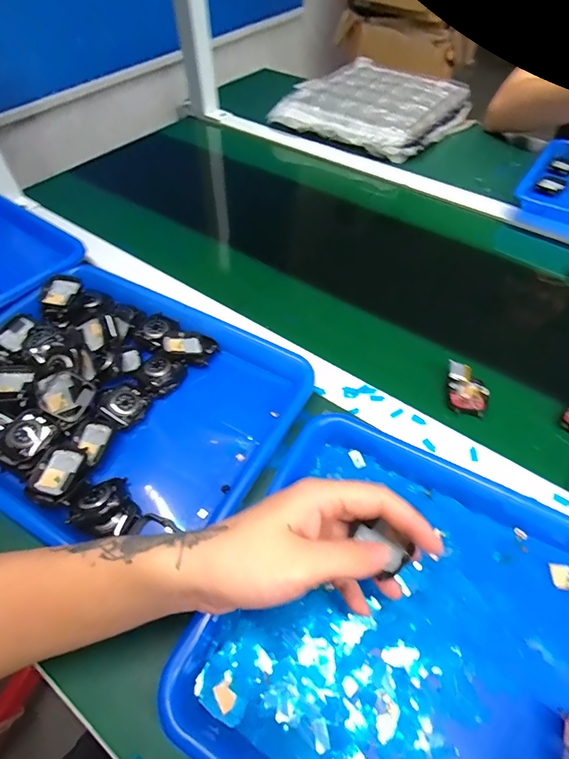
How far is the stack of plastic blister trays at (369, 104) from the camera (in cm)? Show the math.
Opposite edges: (293, 86), (463, 129)
Physical size ≈ 34.2 cm
Size in the image = sqrt((463 - 293)^2 + (129 - 86)^2) = 175 px
Focal length ≈ 400 px
Distance = focal length * physical size / size in the image = 400 * 34.2 / 175 = 78.2 cm
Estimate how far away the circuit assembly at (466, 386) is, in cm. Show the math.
Opposite edges: (465, 364), (465, 414)
Physical size ≈ 5.1 cm
Size in the image = 414 - 364 = 50 px
Distance = focal length * physical size / size in the image = 400 * 5.1 / 50 = 40.8 cm
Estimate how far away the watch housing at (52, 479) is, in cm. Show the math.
Opposite edges: (77, 449), (35, 501)
Physical size ≈ 5.5 cm
Size in the image = sqrt((77 - 35)^2 + (501 - 449)^2) = 67 px
Distance = focal length * physical size / size in the image = 400 * 5.5 / 67 = 32.8 cm
